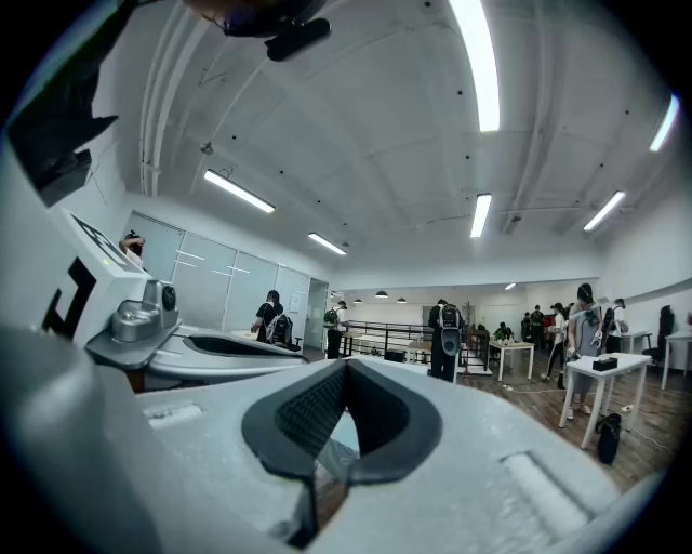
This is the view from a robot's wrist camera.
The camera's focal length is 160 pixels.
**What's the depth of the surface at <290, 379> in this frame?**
7.4 centimetres

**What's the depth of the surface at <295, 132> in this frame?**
185.4 centimetres

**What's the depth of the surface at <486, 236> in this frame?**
335.2 centimetres

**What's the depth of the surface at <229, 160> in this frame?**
212.5 centimetres

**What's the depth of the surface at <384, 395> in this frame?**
7.0 centimetres

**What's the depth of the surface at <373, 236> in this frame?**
486.5 centimetres

